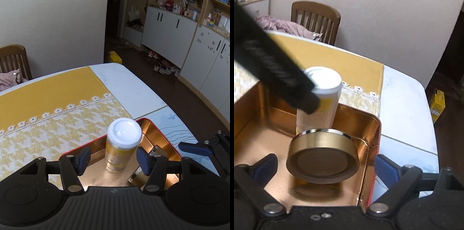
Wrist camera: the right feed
The distance from the wooden chair at <316, 19> to the dark lid at <322, 159> is 118 centimeters.
Subtracting the depth of the dark lid at <322, 159> from that of the tray at <235, 129> gives 9 centimeters.
In camera coordinates, the spot at pixel <459, 218> has a depth of 5 centimeters.
Between the wooden chair at <316, 19> and the spot at pixel <400, 121>, the more distant from the lens is the wooden chair at <316, 19>.
